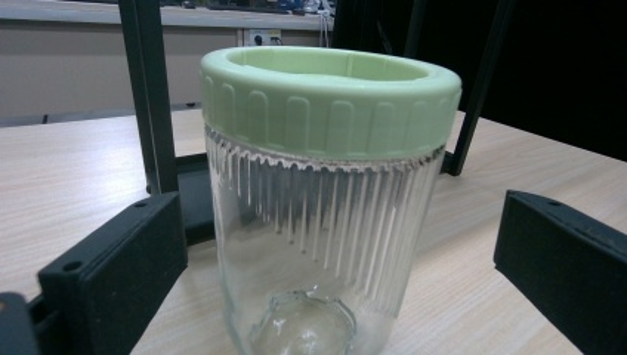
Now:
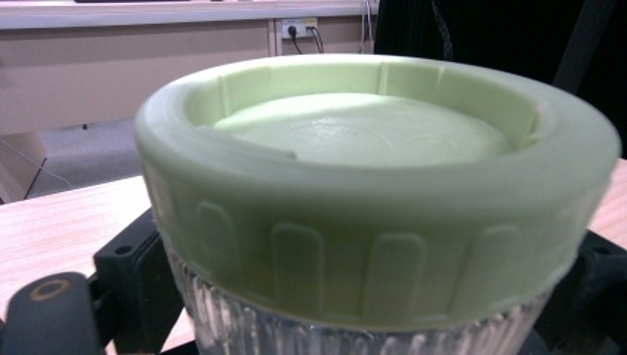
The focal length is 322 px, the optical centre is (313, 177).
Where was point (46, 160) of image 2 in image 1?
hidden
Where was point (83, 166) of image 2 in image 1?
hidden
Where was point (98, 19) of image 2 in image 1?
[78, 16]
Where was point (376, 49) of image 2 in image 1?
hidden
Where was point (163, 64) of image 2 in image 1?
hidden
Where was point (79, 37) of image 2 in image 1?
[57, 31]
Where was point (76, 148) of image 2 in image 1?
hidden
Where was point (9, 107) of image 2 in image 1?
out of view
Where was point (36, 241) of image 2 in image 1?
[100, 136]
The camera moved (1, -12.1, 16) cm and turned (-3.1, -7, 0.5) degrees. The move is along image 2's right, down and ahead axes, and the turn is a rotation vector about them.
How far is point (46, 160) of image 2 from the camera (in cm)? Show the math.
Match in image 1: hidden, so can't triangulate
Depth: about 167.9 cm
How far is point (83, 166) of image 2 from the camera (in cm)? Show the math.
Match in image 1: hidden, so can't triangulate
Depth: about 163.6 cm
